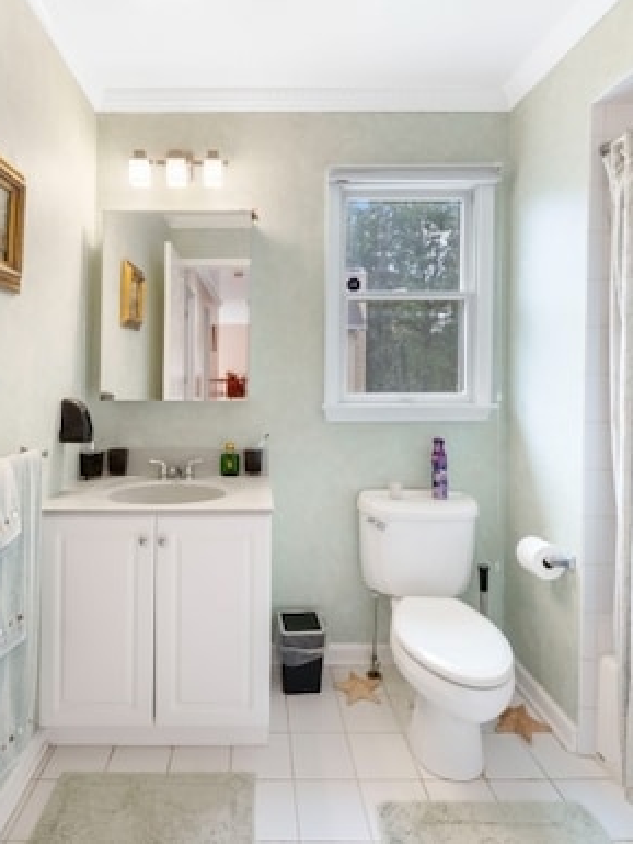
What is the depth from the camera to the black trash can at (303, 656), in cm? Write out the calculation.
Edge pixels: (299, 608), (303, 694)
True size across the view ≈ 34.9 cm
Size in pixels = √((303 − 299)² + (694 − 608)²) = 86 px
Focal length ≈ 560 px
Depth = focal length × true size ÷ size in pixels = 560 × 34.9 ÷ 86 = 227.3 cm
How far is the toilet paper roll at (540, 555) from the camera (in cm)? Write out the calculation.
Edge pixels: (517, 542), (564, 574)
True size across the view ≈ 20.2 cm
Size in pixels = √((564 − 517)² + (574 − 542)²) = 57 px
Depth = focal length × true size ÷ size in pixels = 560 × 20.2 ÷ 57 = 198.5 cm
